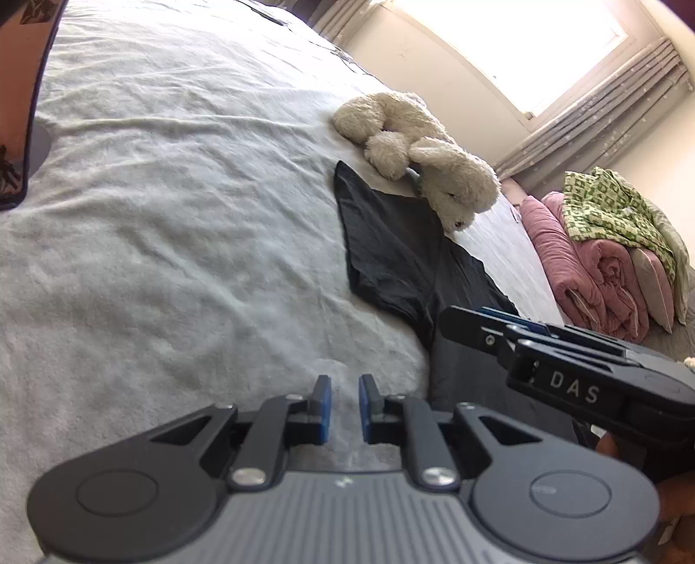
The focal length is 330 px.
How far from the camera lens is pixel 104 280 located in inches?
4.83

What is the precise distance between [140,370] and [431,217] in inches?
13.98

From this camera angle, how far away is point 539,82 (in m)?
1.713

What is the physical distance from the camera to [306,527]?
48 millimetres

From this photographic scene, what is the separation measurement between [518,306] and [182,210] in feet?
1.755

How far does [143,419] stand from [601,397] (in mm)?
175

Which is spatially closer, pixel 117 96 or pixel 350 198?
pixel 117 96

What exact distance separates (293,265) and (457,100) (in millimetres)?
2393

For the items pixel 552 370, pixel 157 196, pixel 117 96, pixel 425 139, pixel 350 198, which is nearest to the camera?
pixel 552 370

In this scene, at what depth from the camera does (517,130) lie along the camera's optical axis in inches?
74.48

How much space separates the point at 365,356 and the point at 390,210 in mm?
206

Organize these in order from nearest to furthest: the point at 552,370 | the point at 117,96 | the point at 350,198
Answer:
the point at 552,370 < the point at 117,96 < the point at 350,198

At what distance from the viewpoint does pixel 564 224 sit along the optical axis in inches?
37.55

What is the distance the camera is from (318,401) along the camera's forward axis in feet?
0.355

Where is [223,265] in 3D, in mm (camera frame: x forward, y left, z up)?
(176, 68, 23)

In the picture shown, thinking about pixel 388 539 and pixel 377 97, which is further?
pixel 377 97

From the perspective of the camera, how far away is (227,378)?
142 millimetres

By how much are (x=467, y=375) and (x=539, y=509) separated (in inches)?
9.53

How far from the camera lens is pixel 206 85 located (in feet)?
0.905

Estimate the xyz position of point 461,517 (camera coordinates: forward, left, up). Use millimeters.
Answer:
(48, -22, -40)

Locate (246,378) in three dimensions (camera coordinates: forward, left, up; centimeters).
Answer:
(14.9, 4.7, -3.5)

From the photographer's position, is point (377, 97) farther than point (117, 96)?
Yes

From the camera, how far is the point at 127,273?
0.133m
